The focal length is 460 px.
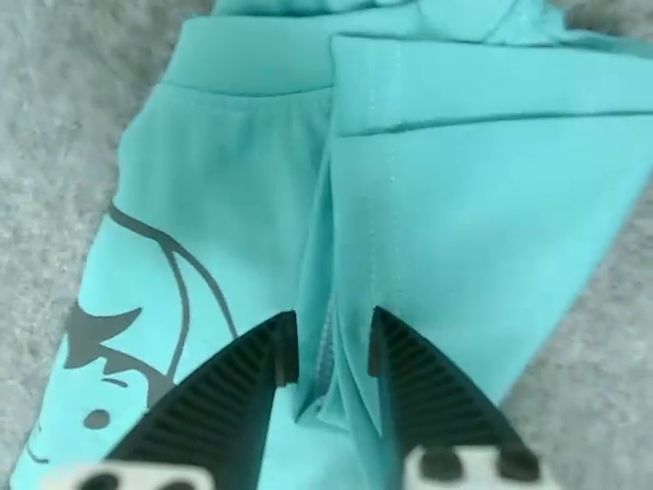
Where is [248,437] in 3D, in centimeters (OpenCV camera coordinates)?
(-1.5, 3.7, 9.1)

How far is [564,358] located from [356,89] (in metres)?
0.112

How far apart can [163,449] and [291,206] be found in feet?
0.241

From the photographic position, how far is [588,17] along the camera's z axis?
130 millimetres

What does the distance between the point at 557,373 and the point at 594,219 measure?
0.066 metres

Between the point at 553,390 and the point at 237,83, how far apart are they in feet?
0.468

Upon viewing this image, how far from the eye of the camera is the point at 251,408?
0.309 ft

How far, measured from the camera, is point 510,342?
5.01 inches

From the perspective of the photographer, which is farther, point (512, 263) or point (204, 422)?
point (512, 263)

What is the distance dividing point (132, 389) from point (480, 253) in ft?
0.426

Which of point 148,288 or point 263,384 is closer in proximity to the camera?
point 263,384

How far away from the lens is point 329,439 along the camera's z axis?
5.84 inches

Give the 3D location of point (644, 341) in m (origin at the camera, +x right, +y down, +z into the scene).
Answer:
(0.104, 0.031, 0.150)

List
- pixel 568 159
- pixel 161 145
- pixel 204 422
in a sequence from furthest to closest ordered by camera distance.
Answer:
pixel 161 145 → pixel 568 159 → pixel 204 422

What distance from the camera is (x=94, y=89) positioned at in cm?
14.9

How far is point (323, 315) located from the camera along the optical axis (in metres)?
0.136

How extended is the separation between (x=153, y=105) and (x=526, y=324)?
0.121m

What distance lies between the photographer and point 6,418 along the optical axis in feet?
0.609

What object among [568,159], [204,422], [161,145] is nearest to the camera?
[204,422]

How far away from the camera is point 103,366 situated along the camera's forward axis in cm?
16.8

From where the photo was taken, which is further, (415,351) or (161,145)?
(161,145)

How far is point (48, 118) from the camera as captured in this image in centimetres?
15.3

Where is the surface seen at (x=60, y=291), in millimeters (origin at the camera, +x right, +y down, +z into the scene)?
(-96, 16, 168)
